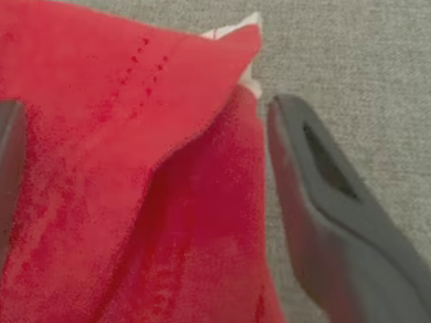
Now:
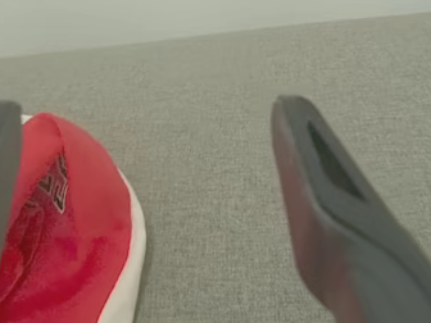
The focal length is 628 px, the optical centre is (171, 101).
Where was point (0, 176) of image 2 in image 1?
on the gripper
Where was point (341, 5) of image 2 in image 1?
out of view
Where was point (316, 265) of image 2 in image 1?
on the gripper
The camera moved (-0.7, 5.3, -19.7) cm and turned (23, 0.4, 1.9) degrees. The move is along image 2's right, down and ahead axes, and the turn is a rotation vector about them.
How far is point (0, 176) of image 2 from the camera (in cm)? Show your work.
Same point in image 1: it moves with the camera, so can't triangulate
Estimated depth ≈ 9.8 cm
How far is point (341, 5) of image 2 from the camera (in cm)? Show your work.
Same point in image 1: out of view, so can't triangulate
Estimated depth ≈ 61.0 cm
